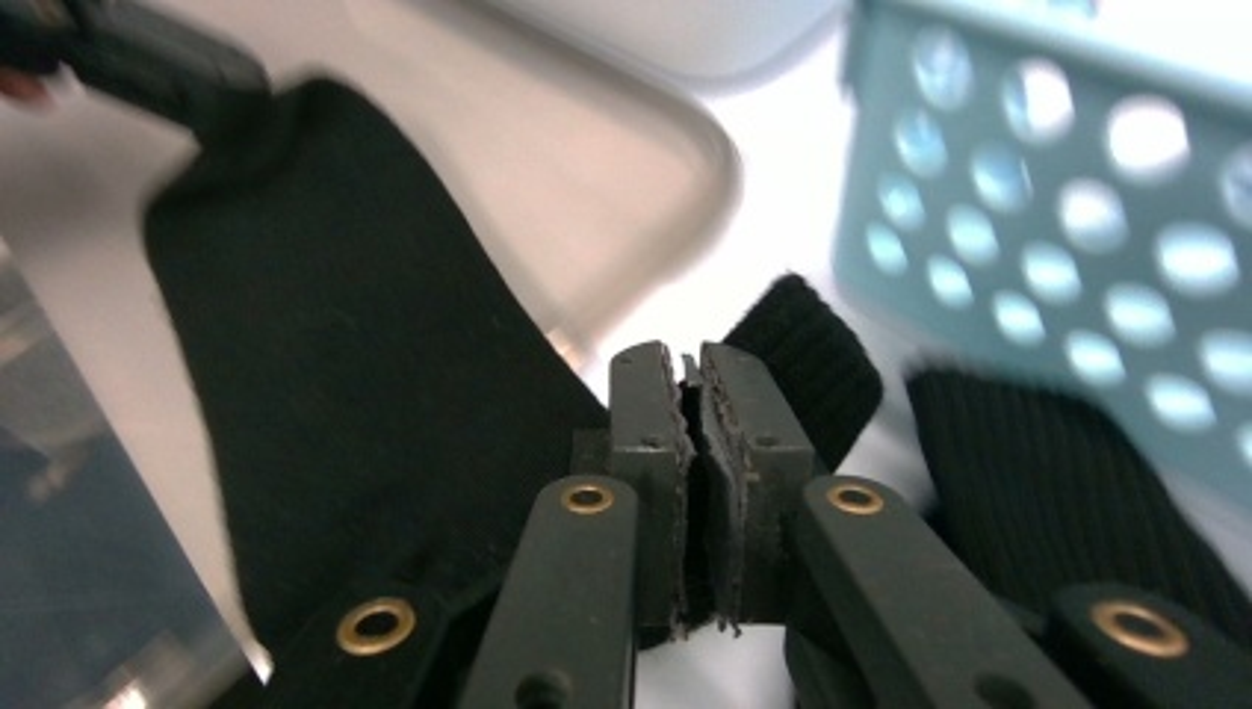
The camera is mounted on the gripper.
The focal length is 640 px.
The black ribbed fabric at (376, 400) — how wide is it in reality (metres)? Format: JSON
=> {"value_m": 0.084}
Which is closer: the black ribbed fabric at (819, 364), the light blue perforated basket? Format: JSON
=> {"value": "light blue perforated basket"}
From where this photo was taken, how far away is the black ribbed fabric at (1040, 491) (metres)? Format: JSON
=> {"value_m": 0.117}
